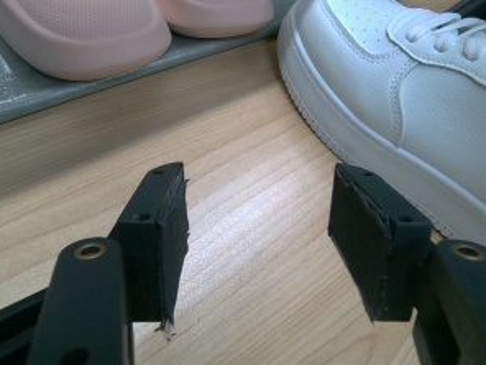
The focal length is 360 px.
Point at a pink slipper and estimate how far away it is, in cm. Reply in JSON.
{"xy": [84, 40], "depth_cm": 18.1}
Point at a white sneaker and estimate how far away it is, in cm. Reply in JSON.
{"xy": [437, 96], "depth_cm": 19.0}
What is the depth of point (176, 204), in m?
0.093
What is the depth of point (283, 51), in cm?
24.6
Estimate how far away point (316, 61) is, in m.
0.225
